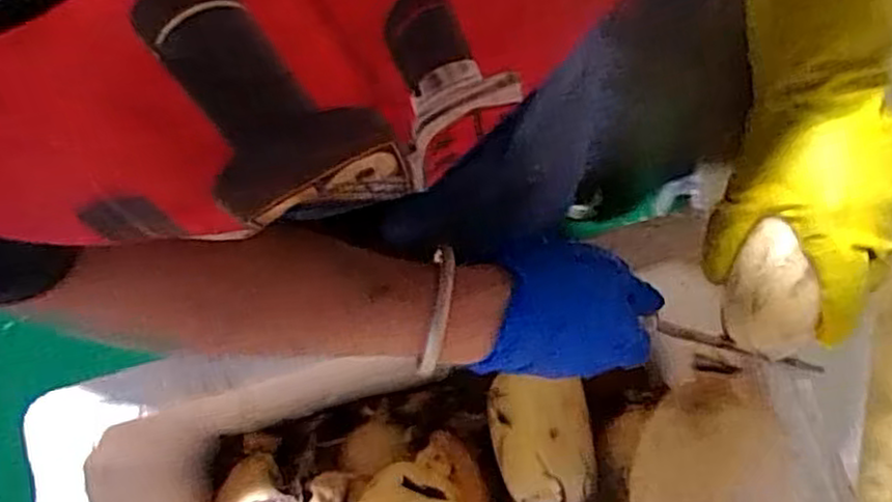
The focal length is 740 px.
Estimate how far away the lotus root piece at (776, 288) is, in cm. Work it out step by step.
Opposite edges: (772, 217), (772, 358)
Physical size: about 7.5 cm
Apparent size = 358 - 217 = 141 px
Distance = focal length * physical size / apparent size = 740 * 7.5 / 141 = 39.4 cm
